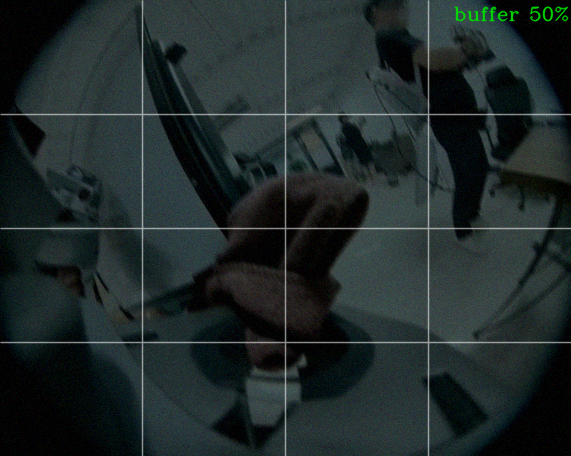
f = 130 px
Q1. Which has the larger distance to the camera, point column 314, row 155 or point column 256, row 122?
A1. point column 314, row 155

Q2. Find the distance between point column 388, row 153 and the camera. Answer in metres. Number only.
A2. 2.12

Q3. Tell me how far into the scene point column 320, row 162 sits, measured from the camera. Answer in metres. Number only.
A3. 4.50

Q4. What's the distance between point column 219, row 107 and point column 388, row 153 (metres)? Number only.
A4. 3.45

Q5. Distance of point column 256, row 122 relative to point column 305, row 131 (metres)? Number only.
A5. 1.95

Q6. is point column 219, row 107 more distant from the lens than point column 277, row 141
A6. no

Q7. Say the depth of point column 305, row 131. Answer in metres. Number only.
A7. 4.20

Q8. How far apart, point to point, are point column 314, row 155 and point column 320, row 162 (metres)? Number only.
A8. 0.34

